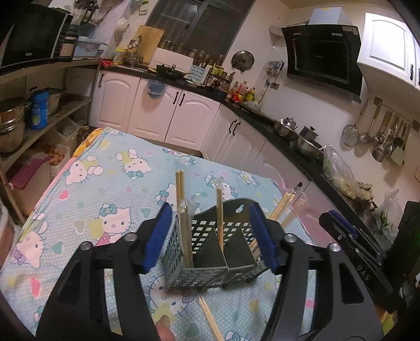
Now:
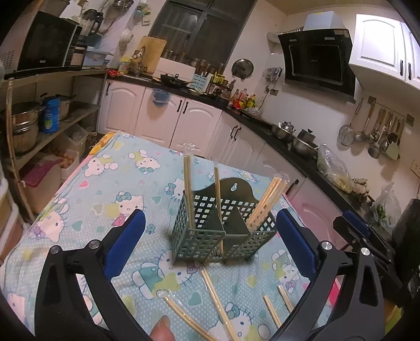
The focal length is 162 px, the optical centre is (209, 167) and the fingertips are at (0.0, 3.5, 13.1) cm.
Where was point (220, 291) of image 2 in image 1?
[219, 319]
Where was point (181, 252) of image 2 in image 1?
[176, 283]
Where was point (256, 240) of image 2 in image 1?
[262, 266]
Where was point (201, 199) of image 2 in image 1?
[199, 223]
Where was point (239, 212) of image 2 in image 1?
[243, 234]
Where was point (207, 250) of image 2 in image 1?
[206, 280]
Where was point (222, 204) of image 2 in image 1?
[224, 229]
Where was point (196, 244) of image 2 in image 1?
[193, 278]
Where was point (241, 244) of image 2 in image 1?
[245, 273]
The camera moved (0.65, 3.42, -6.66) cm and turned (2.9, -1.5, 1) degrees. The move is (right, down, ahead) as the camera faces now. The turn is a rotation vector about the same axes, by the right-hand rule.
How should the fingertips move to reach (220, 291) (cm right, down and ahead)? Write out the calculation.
Match in image 1: (219, 319)
Lens distortion: too large to triangulate
Estimated depth ≈ 23.1 cm
Right of the camera ≈ 2.0 cm
Down from the camera ≈ 22.4 cm
Offset = (right, down, depth) - fingertips = (2.0, 22.4, 23.1) - (0.0, 3.5, 13.1) = (2.0, 18.9, 10.0) cm
Between the fingers? no
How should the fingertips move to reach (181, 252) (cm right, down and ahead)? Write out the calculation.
Match in image 1: (176, 283)
Lens distortion: too large to triangulate
Estimated depth ≈ 24.6 cm
Right of the camera ≈ -4.7 cm
Down from the camera ≈ 14.4 cm
Offset = (right, down, depth) - fingertips = (-4.7, 14.4, 24.6) - (0.0, 3.5, 13.1) = (-4.7, 10.9, 11.5) cm
Between the fingers? no
